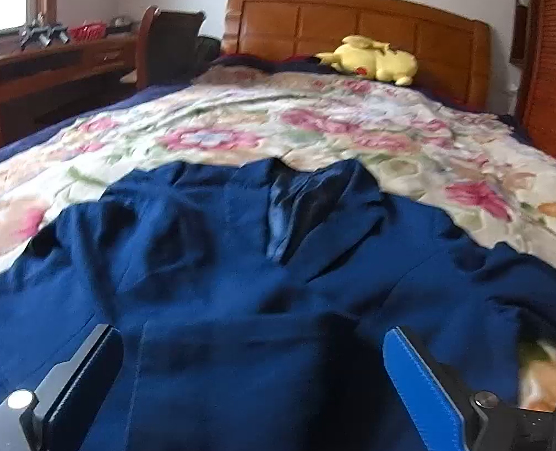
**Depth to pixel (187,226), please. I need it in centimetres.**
It's about 31.0 cm away.

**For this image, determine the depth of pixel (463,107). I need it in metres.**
It's roughly 1.325 m from the lens.

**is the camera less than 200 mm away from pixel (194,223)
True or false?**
false

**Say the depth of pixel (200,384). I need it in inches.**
It's roughly 6.7 in from the lens.

